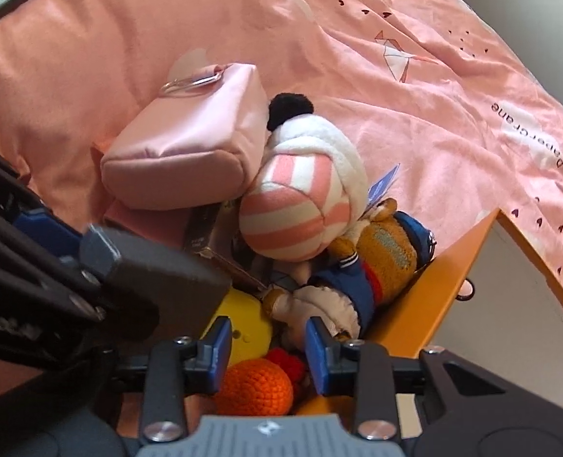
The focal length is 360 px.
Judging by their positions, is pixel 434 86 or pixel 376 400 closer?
pixel 376 400

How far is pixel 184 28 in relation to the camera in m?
0.230

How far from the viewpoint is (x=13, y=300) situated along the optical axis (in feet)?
0.194

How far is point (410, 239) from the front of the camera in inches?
9.49

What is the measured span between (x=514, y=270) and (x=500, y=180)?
0.696ft

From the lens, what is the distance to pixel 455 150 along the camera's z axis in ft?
1.212

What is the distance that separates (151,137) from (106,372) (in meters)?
0.137

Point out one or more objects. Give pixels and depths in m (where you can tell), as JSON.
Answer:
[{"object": "furry bear doll", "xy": [384, 262], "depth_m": 0.223}, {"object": "padded pink pouch", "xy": [185, 155], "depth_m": 0.166}, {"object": "striped plush ball", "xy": [292, 213], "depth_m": 0.168}, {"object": "orange crocheted ball", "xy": [255, 386], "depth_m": 0.170}, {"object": "smooth yellow toy", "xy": [238, 316]}]

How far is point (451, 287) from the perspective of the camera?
146 millimetres

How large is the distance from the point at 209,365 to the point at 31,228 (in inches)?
3.57

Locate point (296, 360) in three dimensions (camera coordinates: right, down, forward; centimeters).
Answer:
(0.9, 7.4, 19.6)

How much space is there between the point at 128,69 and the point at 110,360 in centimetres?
18.0

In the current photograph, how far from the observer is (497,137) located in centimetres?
51.2

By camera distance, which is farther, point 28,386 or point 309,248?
point 309,248

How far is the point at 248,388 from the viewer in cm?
17.0

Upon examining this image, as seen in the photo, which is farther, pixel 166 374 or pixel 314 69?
pixel 314 69

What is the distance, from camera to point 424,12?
738mm

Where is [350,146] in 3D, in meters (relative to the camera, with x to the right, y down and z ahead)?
(0.041, -0.049, 0.213)
